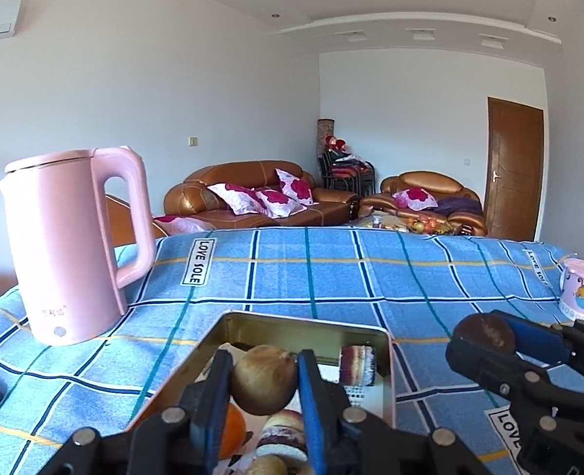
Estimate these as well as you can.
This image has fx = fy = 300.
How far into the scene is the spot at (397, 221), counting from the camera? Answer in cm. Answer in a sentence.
The spot at (397, 221) sits 221.1cm from the camera.

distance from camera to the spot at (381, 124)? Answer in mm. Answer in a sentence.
The spot at (381, 124) lies at roughly 4016mm from the camera.

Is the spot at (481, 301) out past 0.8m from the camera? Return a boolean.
false

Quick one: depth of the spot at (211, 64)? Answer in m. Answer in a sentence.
The range from the camera to the spot at (211, 64) is 2.597m.

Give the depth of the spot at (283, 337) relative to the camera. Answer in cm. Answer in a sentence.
The distance from the camera to the spot at (283, 337) is 25.4cm.

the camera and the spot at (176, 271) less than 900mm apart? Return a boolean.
true

